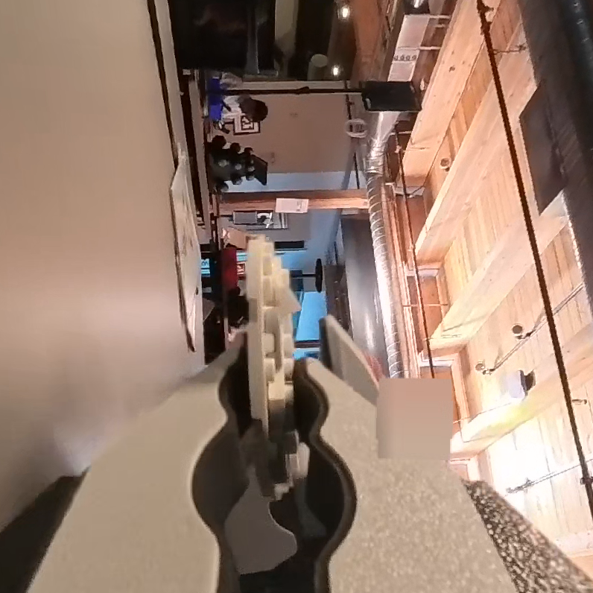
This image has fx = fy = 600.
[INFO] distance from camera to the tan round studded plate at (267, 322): 12 cm.
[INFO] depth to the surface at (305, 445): 13 cm.
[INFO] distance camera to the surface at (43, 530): 8 cm.
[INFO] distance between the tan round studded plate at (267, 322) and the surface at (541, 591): 7 cm.
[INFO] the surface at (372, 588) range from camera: 7 cm.
